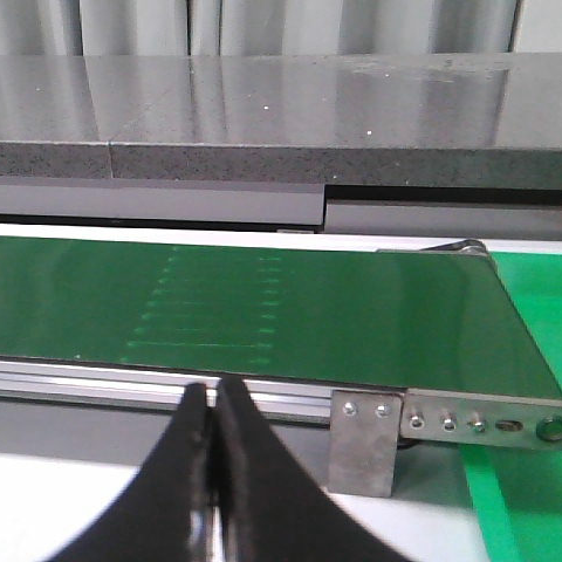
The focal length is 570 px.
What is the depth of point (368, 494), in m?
0.317
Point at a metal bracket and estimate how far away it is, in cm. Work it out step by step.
Pixel: (365, 418)
Edges: (330, 440), (396, 446)
Span in the image = √((396 - 330)² + (446 - 440)²) = 66 px
True span ≈ 3.3 cm
Distance = focal length × true span / span in the image = 570 × 3.3 / 66 = 28.5 cm
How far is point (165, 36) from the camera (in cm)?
115.2
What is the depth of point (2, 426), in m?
0.374
